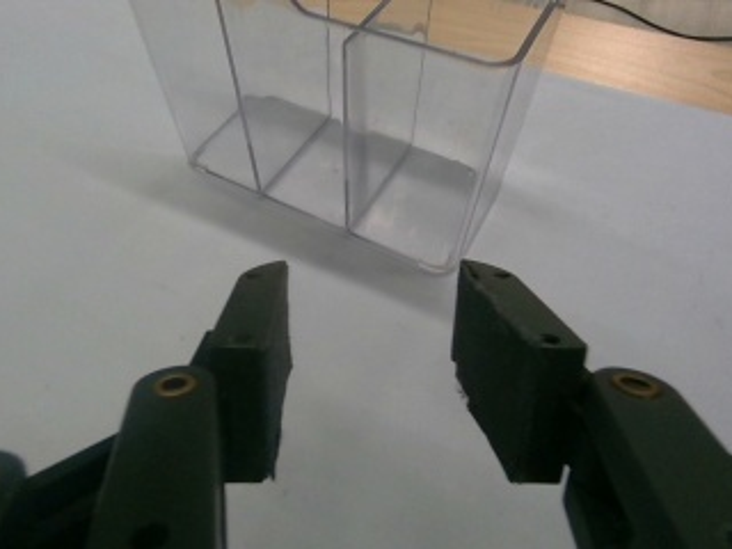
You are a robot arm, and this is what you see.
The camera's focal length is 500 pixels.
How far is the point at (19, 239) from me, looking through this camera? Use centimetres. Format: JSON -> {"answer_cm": 19.2}
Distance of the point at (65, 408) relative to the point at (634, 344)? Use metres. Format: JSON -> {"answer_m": 0.189}
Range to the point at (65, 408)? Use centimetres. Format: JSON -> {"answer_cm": 15.4}
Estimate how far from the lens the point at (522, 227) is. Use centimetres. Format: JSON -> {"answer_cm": 20.0}
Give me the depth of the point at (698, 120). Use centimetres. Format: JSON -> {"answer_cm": 23.6}
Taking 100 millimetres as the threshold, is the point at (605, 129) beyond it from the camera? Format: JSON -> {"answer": true}
